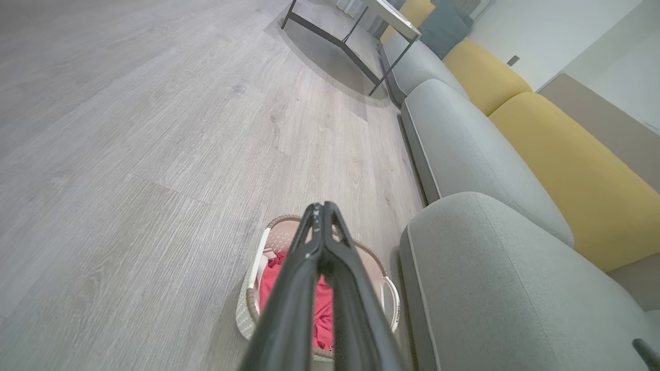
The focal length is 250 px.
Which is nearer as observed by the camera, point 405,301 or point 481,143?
point 405,301

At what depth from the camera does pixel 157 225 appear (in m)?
0.503

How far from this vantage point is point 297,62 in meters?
1.406

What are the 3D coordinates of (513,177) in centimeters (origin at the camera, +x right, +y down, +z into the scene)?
(70.3, 0.5, 93.5)

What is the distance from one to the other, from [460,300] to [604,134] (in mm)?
1827

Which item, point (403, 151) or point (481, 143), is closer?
point (481, 143)

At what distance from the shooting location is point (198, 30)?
3.462 feet

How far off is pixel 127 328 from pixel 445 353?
0.594 meters

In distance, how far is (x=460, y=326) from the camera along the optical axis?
51.3 centimetres

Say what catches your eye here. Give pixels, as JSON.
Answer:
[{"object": "basket", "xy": [247, 304]}]

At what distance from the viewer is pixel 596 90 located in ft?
6.299

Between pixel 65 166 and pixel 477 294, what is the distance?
0.882 meters

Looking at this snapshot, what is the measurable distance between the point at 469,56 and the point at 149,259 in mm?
2878

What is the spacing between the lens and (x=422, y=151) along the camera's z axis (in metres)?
1.321

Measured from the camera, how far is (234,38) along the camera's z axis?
1181 millimetres

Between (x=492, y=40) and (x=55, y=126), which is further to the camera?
(x=492, y=40)

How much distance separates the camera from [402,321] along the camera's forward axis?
682mm

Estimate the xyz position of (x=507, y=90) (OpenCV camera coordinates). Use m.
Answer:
(1.319, -0.627, 1.806)
